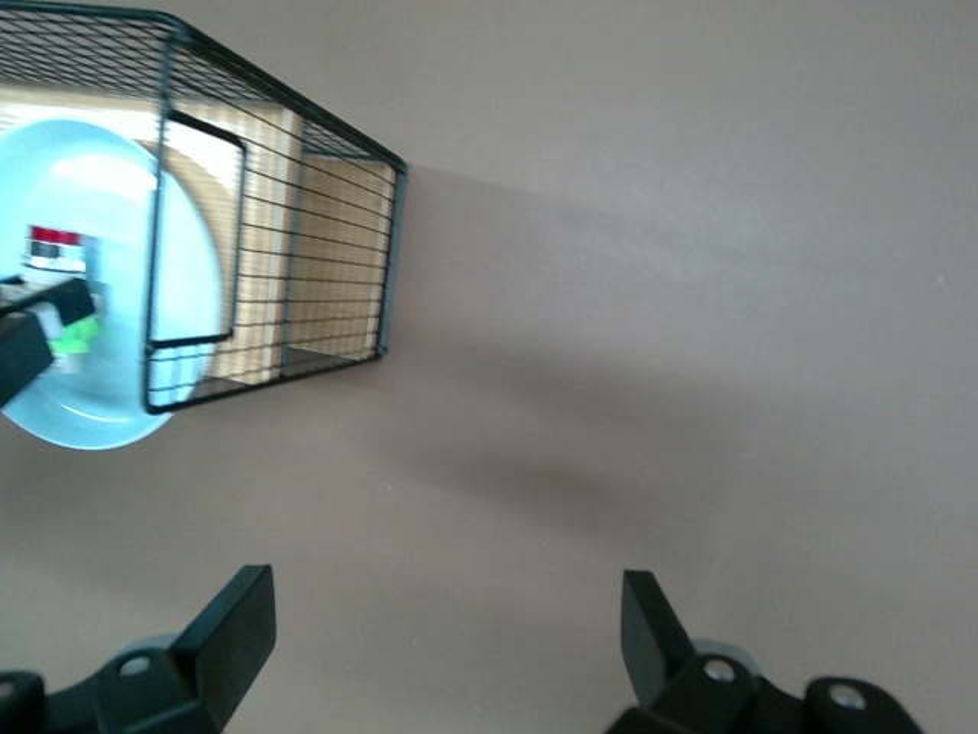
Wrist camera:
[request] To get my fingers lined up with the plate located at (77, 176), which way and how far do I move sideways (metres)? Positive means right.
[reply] -0.224
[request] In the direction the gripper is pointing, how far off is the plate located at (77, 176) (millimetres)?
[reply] 190
